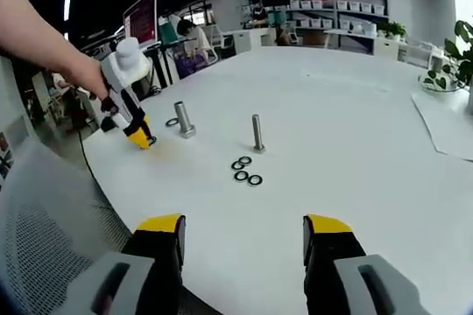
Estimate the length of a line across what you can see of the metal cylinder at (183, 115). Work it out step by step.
Real size ≈ 6.9 cm
Edge pixels: (181, 102), (188, 137)
Apparent size = √((188 − 181)² + (137 − 102)²) = 36 px
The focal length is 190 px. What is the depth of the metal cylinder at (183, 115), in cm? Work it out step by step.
Depth = focal length × real size ÷ apparent size = 190 × 6.9 ÷ 36 = 36.4 cm
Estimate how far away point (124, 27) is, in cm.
76.0
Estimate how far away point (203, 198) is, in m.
0.225
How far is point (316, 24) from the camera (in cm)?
415.1
